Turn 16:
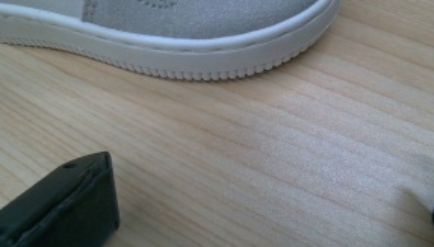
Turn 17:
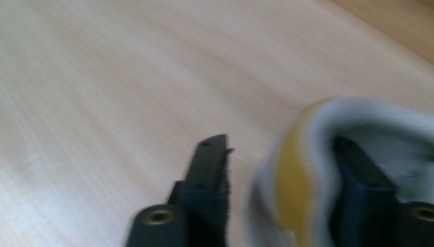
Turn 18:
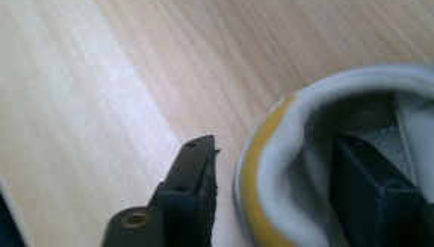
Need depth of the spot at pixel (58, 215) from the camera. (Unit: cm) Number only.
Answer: 15.1
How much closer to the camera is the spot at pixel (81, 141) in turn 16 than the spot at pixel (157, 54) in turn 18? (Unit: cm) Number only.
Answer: 4.2
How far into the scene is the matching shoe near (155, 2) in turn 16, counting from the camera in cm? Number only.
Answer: 10.1
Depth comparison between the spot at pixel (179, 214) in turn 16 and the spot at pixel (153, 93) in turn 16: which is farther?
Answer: spot at pixel (153, 93) in turn 16
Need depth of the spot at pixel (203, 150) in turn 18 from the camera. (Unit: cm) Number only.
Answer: 9.2
